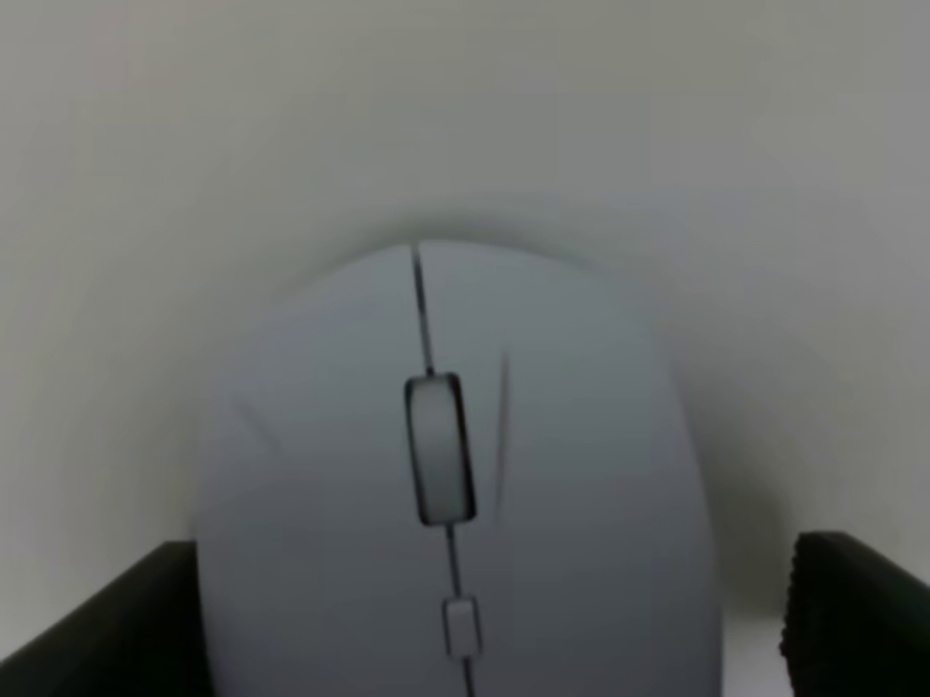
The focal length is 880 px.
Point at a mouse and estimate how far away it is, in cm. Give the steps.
Location: (454, 504)
Edges: (198, 468), (698, 468)
Size in pixels = 698 - 198 = 500 px
Physical size ≈ 5.6 cm
Depth = focal length × physical size / size in pixels = 880 × 5.6 / 500 = 9.9 cm
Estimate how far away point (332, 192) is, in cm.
10.8
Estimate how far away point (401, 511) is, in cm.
9.7
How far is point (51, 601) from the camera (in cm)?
11.8
